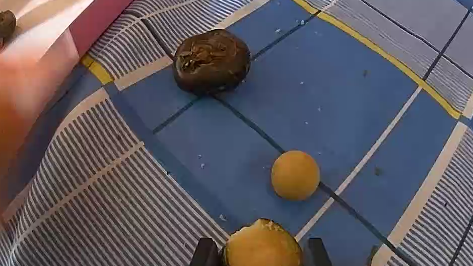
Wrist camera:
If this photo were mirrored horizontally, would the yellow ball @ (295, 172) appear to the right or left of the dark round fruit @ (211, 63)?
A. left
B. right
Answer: A
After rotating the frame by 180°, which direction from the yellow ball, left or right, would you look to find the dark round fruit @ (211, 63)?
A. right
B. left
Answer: A
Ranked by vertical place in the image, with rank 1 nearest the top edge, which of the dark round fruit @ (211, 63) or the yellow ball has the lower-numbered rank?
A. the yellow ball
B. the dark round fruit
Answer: B
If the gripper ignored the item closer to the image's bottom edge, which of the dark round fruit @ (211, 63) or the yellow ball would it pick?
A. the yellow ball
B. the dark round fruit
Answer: B
